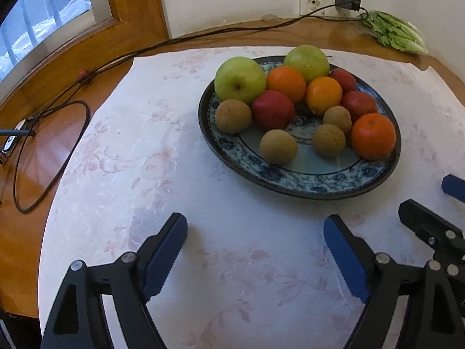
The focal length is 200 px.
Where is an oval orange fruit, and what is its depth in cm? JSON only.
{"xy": [323, 90], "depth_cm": 15.2}
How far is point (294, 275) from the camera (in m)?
0.101
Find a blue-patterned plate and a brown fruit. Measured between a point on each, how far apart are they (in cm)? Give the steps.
Blue-patterned plate: at (314, 176), depth: about 13.2 cm
Brown fruit: at (232, 112), depth: about 13.4 cm
Offset in the image plane: about 7.0 cm
Depth offset = 13.4 - 13.2 = 0.2 cm
Total distance = sqrt(offset in the image plane^2 + depth offset^2) = sqrt(7.0^2 + 0.2^2) = 7.0 cm
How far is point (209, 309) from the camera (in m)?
0.088
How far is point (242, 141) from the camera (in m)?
0.150
